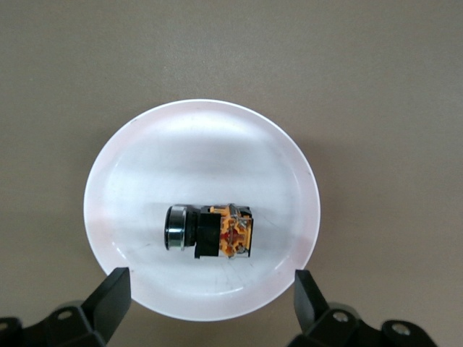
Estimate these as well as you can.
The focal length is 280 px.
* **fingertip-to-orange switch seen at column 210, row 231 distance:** 0.046 metres
